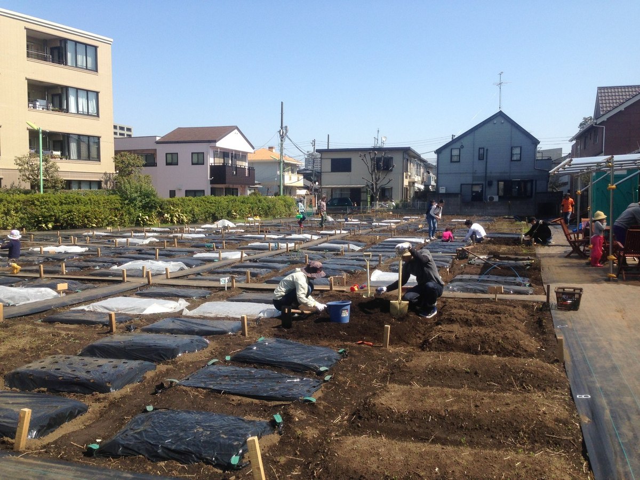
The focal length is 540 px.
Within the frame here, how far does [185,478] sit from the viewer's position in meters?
3.49

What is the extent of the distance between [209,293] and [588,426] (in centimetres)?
671

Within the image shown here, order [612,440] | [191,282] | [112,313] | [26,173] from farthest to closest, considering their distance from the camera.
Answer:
[26,173]
[191,282]
[112,313]
[612,440]

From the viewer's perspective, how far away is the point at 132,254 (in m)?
14.8

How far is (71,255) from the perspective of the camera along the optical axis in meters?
14.7

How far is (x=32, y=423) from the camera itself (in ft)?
13.4

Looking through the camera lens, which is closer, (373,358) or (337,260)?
(373,358)

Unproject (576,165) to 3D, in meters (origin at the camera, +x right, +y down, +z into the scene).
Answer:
(5.87, -1.72, 12.47)

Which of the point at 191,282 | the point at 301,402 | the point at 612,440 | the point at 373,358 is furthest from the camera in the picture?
the point at 191,282

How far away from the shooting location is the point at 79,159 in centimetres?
3077

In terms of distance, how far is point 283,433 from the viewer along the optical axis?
405 centimetres

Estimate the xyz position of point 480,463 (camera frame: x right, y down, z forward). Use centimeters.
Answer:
(104, 145, 352)

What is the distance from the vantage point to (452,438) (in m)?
3.91

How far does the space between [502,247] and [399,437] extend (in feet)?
43.1

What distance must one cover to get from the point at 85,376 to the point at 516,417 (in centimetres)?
373

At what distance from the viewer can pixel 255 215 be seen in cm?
3406

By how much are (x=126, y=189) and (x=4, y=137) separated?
6.80m

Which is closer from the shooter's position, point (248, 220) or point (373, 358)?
point (373, 358)

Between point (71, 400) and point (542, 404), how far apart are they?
386 cm

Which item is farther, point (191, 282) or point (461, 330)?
point (191, 282)

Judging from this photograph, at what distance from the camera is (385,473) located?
135 inches

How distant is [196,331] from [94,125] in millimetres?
28126

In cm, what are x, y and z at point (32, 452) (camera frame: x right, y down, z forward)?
(-202, 149, 382)
